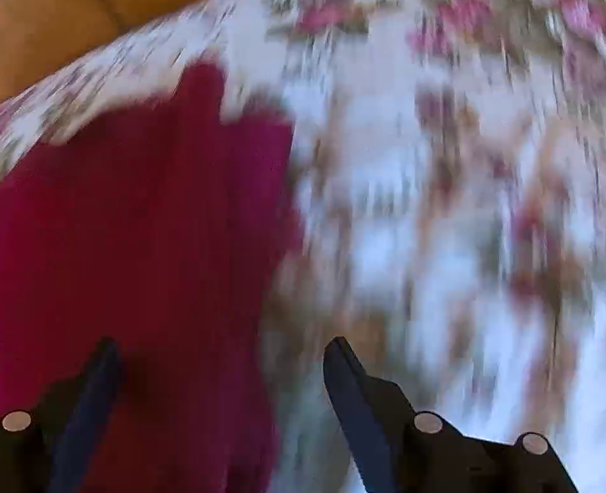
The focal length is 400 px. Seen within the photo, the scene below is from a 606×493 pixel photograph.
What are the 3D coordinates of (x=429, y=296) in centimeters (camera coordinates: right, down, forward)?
(5.3, 2.0, 15.8)

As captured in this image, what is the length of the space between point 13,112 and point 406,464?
49.8 centimetres

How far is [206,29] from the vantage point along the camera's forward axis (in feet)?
0.965

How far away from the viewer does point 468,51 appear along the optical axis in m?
0.219

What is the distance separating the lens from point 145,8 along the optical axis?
0.396 metres

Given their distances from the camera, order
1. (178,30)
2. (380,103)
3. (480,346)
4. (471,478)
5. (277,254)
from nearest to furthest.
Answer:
(471,478)
(480,346)
(277,254)
(380,103)
(178,30)

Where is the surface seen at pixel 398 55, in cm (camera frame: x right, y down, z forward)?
(6.7, -12.1, 22.9)

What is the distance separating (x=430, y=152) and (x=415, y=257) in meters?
0.060

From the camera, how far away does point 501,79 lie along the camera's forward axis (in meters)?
0.204

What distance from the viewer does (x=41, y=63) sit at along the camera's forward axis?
0.428 m

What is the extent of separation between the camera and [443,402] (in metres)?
0.135

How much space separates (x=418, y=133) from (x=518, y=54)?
108 mm

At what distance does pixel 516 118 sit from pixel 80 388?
23.4cm

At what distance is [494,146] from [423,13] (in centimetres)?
13.1

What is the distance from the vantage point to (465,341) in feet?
0.475

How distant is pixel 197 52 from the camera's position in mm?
281

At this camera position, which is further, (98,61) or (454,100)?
(98,61)

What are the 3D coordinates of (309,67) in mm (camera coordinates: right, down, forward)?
(8, -117, 241)

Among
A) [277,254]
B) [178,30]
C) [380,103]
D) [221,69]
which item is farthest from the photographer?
[178,30]

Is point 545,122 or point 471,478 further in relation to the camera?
point 545,122

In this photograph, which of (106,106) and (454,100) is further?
(106,106)

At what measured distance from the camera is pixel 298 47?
254 mm

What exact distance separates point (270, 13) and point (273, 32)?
30mm
